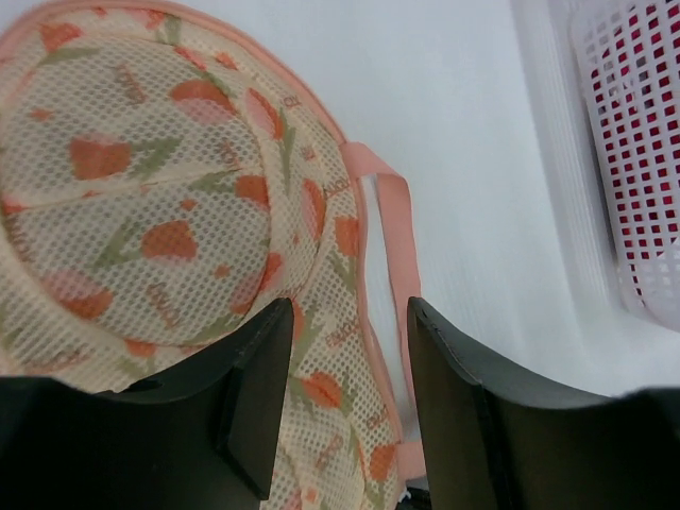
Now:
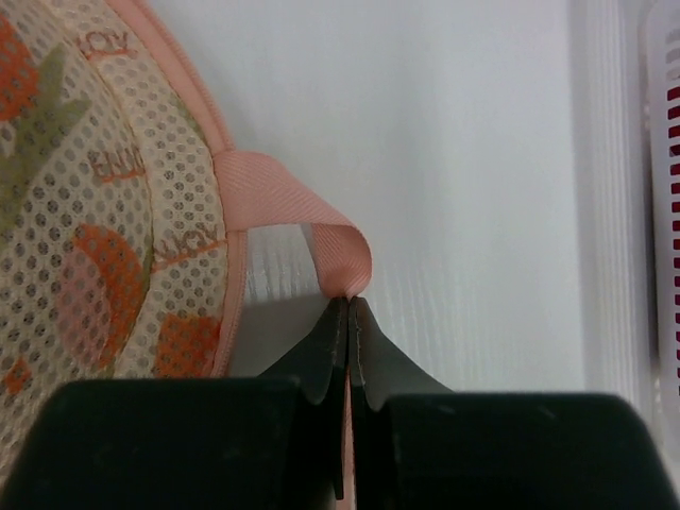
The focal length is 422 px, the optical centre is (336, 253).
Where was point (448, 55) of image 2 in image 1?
[445, 77]
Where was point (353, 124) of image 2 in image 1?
[398, 129]
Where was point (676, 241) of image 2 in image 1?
[612, 169]
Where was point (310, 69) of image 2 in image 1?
[371, 102]
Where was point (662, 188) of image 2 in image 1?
[598, 136]
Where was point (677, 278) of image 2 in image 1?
[617, 194]
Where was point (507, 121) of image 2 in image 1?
[487, 110]
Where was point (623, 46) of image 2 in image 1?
[559, 45]
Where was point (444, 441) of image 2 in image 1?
on the gripper
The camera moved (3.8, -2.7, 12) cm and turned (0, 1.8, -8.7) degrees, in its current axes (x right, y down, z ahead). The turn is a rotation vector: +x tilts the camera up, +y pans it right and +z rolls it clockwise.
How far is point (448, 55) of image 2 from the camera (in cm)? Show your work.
Match in image 1: (445, 77)
Lens distortion: small
Corrected for the turn = (445, 77) rotated by (0, -1.8, 8.7) degrees = (456, 96)
Shift in y = 96 − 55 = 41 px
Pixels from centre = 96 − 253 = -157 px
Depth = (focal length × move down − pixels from centre × move ahead) / shift = (422 × (-2.7) − (-157) × 12) / 41 = (-1139.4 − (-1884)) / 41 = 744.6 / 41 = 18.2 cm
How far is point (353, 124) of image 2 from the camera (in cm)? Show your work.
Match in image 1: (398, 129)
Lens distortion: small
Corrected for the turn = (398, 129) rotated by (0, -1.8, 8.7) degrees = (402, 139)
Shift in x = 402 − 353 = 49 px
Pixels from centre = 402 − 336 = 66 px
Depth = (focal length × move right − pixels from centre × move ahead) / shift = (422 × 3.8 − 66 × 12) / 49 = (1603.6 − 792) / 49 = 811.6 / 49 = 16.6 cm
